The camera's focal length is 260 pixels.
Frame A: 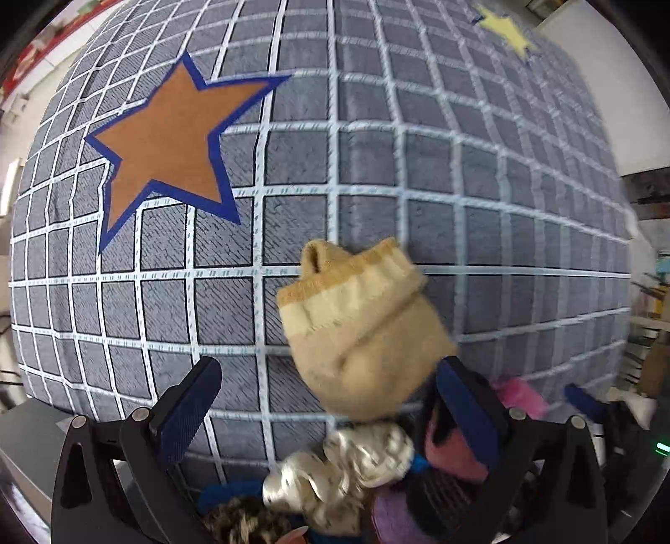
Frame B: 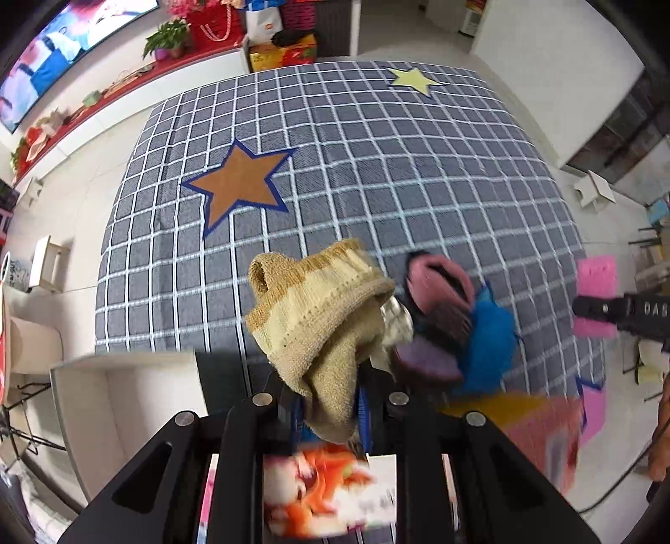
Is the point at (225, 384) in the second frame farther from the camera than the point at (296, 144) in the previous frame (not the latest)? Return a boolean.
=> true
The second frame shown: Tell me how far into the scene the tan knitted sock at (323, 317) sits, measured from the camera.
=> approximately 76 millimeters
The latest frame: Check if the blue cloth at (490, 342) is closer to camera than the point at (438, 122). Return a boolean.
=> true
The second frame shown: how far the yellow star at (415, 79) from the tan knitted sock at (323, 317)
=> approximately 520 millimeters
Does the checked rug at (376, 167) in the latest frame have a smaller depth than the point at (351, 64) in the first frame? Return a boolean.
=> false
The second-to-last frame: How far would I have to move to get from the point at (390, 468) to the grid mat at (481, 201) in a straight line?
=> approximately 172 millimeters
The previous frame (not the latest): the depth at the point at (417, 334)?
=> approximately 101 millimeters
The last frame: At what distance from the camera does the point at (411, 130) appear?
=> approximately 314 millimeters
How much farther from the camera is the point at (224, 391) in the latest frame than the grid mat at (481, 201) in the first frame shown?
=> 42 millimeters
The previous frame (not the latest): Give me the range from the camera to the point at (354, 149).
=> approximately 125 millimeters
